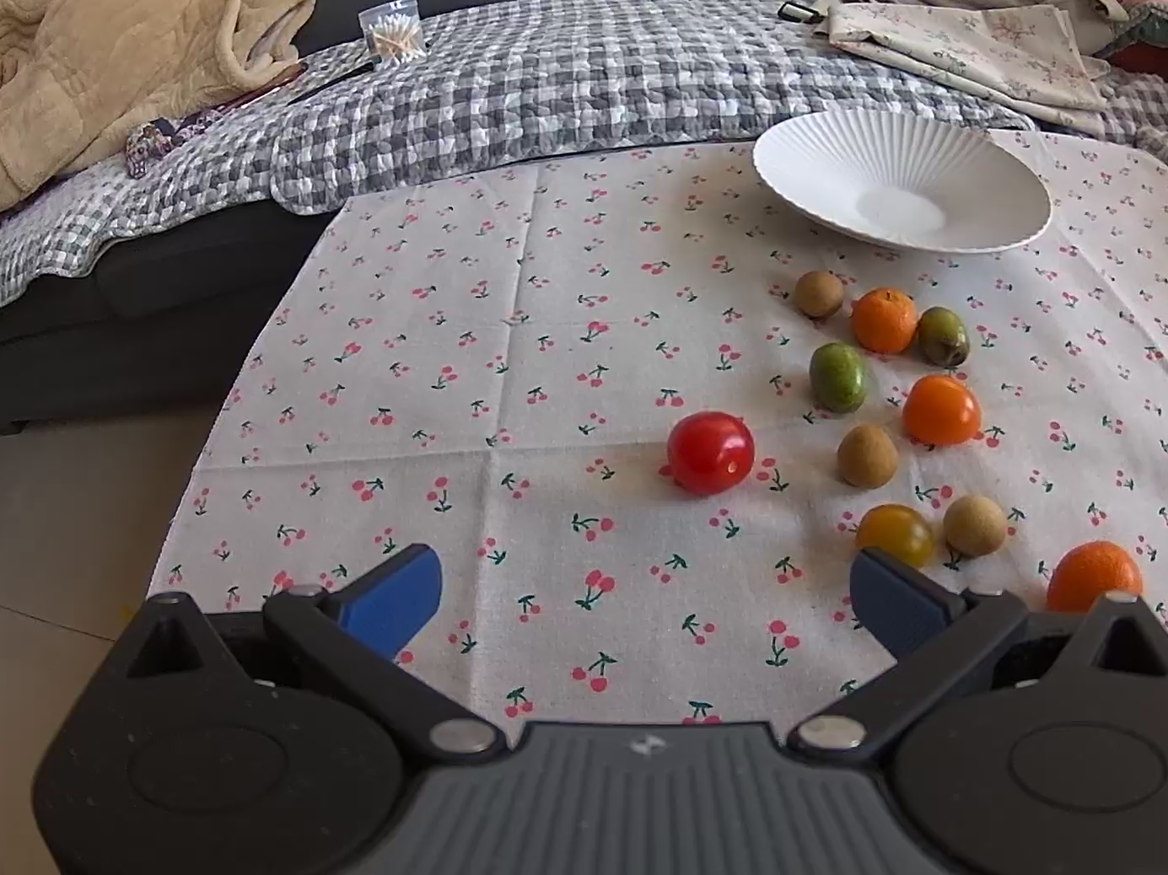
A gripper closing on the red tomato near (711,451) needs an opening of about 0.038 meters.
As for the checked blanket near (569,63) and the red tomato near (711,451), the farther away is the checked blanket.
